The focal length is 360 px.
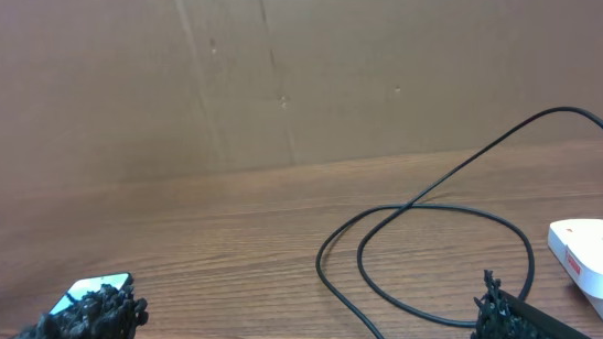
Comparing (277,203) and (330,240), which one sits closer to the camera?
(330,240)

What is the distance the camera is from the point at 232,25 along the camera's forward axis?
58.2cm

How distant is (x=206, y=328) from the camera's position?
33.9 cm

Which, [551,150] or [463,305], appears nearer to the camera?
[463,305]

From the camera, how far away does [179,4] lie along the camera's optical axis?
585mm

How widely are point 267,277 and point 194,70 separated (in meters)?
0.401

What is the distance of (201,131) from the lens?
67.0 cm

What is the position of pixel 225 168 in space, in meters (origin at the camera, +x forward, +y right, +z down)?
(0.692, -0.146, -0.001)

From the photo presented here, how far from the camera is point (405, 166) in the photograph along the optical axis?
56.7 cm

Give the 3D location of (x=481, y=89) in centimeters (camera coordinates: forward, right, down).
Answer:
(54.6, 27.7, -12.3)

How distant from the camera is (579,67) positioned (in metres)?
0.508

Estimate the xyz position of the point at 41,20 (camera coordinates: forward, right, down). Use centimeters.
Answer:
(64.2, -46.1, -26.5)

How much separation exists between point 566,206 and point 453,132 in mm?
214

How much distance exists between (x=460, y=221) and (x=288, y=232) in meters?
0.210

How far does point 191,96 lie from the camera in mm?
645

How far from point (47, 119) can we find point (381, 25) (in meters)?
0.669

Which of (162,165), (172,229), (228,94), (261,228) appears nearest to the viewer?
(261,228)

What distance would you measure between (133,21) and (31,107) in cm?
30.7

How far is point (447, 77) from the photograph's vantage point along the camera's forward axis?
0.549 m

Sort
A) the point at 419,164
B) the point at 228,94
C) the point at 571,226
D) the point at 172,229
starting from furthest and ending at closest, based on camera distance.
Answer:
the point at 228,94 → the point at 419,164 → the point at 172,229 → the point at 571,226

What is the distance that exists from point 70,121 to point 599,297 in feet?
2.774

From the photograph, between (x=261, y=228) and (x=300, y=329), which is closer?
(x=300, y=329)

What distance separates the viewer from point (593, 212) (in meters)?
0.381
